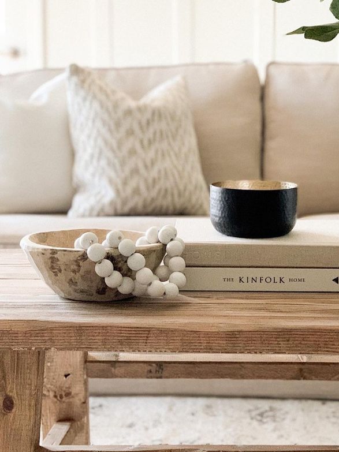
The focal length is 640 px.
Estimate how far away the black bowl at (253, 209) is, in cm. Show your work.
Endpoints: (209, 209), (297, 209)
Real size: about 12.9 cm
Apparent size = 297 - 209 = 88 px
Depth = focal length * real size / apparent size = 640 * 12.9 / 88 = 93.8 cm
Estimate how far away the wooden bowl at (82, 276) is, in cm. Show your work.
Endpoints: (21, 248), (164, 248)
Real size: about 18.9 cm
Apparent size = 164 - 21 = 143 px
Depth = focal length * real size / apparent size = 640 * 18.9 / 143 = 84.6 cm
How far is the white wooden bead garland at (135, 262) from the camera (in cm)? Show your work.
Endpoints: (74, 248), (182, 240)
Real size: about 14.3 cm
Apparent size = sqrt((182 - 74)^2 + (248 - 240)^2) = 108 px
Depth = focal length * real size / apparent size = 640 * 14.3 / 108 = 84.7 cm
